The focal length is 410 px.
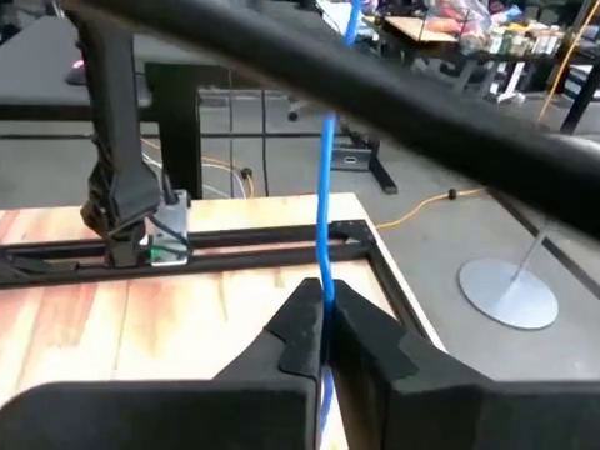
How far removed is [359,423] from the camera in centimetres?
7.4

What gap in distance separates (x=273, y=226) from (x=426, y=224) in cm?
159.3

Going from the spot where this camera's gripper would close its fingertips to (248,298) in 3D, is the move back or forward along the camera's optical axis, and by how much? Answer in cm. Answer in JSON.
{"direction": "forward", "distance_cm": 45.0}

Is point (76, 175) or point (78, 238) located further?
point (76, 175)

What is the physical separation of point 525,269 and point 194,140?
1.649 m

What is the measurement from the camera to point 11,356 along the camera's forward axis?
452 millimetres

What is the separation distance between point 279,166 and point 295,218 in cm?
173.2

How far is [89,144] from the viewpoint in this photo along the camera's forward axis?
92.11 inches

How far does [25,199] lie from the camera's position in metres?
1.874

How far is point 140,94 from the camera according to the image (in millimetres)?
753

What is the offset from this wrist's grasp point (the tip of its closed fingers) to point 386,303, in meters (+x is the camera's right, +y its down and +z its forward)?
(0.115, 0.092, 0.467)

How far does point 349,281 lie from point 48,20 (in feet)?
3.510

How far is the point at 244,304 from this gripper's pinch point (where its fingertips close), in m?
0.456

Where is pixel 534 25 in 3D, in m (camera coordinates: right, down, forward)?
(1.158, -0.988, 2.019)

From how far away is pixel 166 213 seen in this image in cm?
63.9

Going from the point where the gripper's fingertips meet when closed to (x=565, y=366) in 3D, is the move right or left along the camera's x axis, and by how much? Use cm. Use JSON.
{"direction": "right", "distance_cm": 95.9}

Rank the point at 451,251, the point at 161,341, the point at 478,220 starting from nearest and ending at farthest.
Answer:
1. the point at 161,341
2. the point at 451,251
3. the point at 478,220

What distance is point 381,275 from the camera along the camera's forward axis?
0.611m

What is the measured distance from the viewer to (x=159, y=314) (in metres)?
0.521

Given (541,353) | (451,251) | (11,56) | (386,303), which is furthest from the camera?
(451,251)

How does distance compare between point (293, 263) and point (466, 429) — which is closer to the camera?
point (466, 429)

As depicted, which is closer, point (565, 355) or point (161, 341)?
point (161, 341)

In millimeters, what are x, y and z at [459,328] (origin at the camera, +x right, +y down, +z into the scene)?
(616, 400, 1578)

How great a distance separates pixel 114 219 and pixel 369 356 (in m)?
0.507

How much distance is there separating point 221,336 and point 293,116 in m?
2.632

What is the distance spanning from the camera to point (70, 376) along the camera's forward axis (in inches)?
17.36

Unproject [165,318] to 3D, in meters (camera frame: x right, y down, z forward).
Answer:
(-0.175, 0.121, 0.517)
